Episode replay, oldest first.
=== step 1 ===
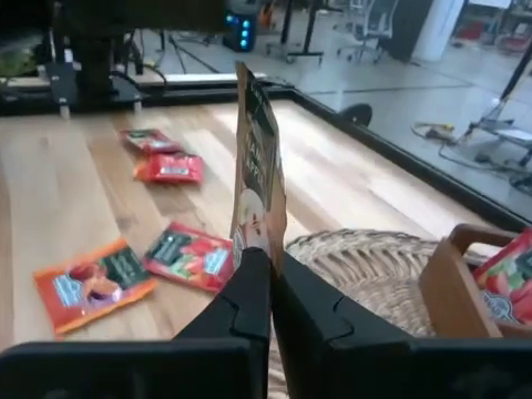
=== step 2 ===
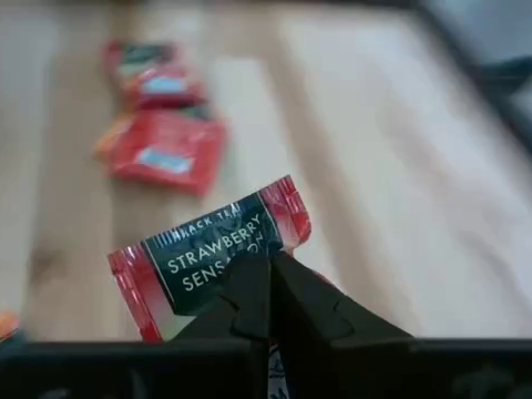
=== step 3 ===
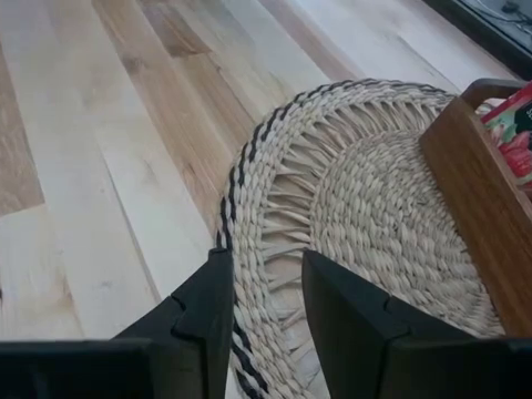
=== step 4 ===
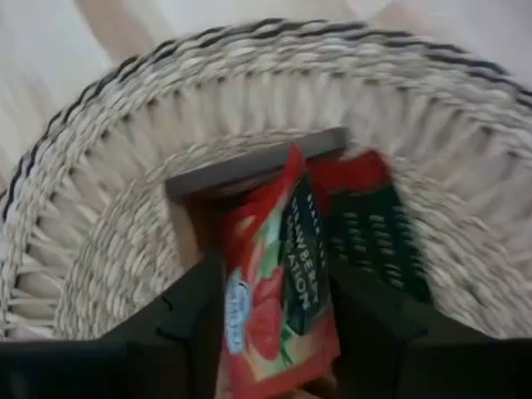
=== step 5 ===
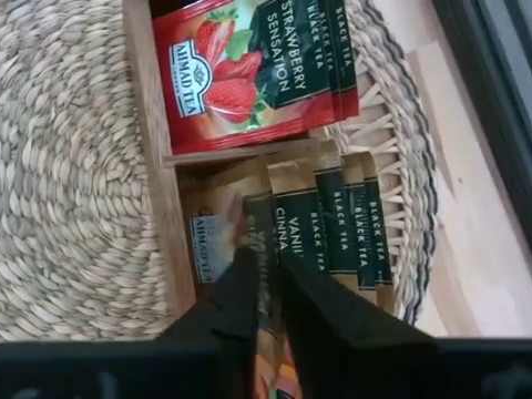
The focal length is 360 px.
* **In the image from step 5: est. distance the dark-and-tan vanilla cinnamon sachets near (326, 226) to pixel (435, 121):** 16 cm
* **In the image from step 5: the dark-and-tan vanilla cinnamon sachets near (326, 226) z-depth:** 14 cm
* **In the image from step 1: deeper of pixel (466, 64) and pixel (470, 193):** Pixel (466, 64)
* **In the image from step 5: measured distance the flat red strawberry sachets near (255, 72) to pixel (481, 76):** 20 cm
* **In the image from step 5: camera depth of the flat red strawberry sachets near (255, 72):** 14 cm
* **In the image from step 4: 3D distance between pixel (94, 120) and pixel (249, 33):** 10 cm
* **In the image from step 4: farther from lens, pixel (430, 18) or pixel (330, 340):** Pixel (430, 18)
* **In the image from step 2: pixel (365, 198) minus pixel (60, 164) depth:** 5 cm
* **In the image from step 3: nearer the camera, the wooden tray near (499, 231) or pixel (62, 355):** Pixel (62, 355)
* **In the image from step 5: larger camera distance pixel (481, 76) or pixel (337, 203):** Pixel (481, 76)
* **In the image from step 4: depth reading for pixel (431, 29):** 20 cm
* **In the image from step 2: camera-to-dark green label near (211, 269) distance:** 11 cm
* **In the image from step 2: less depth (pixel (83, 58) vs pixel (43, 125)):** Pixel (43, 125)
